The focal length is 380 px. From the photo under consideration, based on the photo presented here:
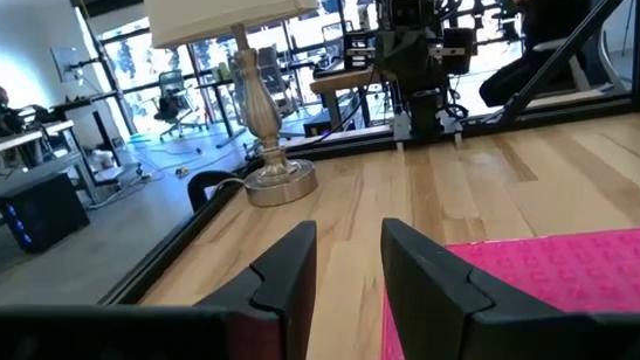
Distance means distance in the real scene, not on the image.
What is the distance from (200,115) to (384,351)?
4.674 m

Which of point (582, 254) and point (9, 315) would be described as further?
point (582, 254)

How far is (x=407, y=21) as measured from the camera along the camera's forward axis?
1.789ft

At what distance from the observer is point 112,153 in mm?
4048

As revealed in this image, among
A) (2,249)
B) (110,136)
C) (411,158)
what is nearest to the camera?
(411,158)

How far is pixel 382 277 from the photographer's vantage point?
0.387 m

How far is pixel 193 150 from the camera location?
4300 mm

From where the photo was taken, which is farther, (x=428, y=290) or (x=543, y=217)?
(x=543, y=217)

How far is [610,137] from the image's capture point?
0.569m

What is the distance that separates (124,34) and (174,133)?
128.7 centimetres

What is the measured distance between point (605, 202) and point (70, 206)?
3516 millimetres

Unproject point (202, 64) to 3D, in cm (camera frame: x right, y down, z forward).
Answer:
(-137.7, -135.3, 440.3)

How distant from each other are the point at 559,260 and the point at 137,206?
3.423 metres

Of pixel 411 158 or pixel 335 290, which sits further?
pixel 411 158

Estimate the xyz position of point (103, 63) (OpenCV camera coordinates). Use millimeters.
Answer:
(-2509, -1347, 4305)

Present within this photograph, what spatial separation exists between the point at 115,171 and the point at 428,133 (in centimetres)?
395.4

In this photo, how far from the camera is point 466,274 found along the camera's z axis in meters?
0.072

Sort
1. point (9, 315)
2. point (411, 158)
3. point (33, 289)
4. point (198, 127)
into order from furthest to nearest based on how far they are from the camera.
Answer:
point (198, 127) > point (33, 289) > point (411, 158) > point (9, 315)

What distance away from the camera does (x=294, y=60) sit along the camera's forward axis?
3870mm

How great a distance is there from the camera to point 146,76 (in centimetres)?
448.7

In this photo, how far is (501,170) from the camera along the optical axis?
0.548 m

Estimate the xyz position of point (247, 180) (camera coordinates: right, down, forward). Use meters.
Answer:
(-0.125, 0.001, 0.650)

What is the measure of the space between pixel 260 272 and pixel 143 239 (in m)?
2.791
